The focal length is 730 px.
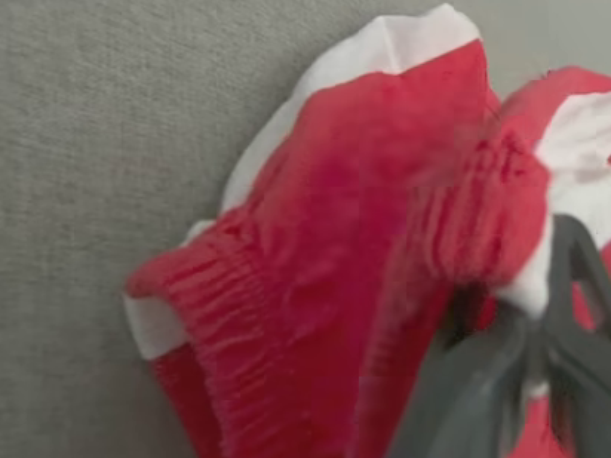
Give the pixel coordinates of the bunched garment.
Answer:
(312, 270)

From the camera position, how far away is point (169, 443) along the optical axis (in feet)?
0.642

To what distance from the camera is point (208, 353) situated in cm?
18.7

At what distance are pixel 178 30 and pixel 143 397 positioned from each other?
0.116 metres

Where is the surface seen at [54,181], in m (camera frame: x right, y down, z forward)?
(-0.055, -0.011, 0.194)

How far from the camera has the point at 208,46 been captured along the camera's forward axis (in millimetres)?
258

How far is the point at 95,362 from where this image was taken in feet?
0.617

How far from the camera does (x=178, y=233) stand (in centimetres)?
21.9

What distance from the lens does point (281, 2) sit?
12.05 inches

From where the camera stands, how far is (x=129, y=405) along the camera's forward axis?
19.1cm

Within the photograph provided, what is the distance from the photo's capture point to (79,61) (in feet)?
0.695

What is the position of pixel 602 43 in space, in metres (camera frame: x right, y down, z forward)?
(0.417, -0.270, 0.981)
